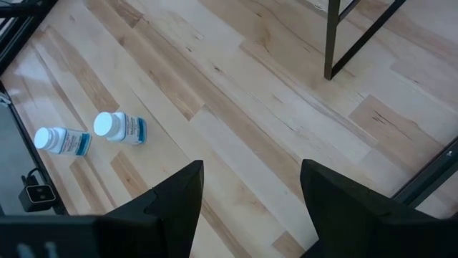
**Which direction, left or right, aligns the end effector with the white-capped cylindrical medicine bottle at (122, 127)? Answer in JSON.**
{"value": "left"}

**How far is the cap at (107, 122) from the end of the gripper fingers, in cm? Answer in JSON.**
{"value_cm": 33.6}

